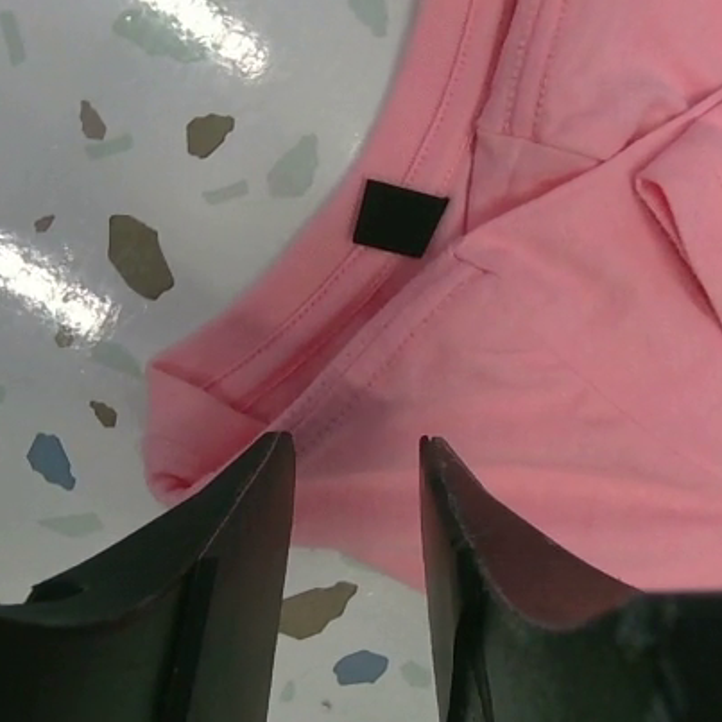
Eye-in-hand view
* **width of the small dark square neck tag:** 1.8 centimeters
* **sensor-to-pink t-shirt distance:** 18.8 centimeters
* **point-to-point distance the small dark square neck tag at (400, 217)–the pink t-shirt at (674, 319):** 8.0 centimeters
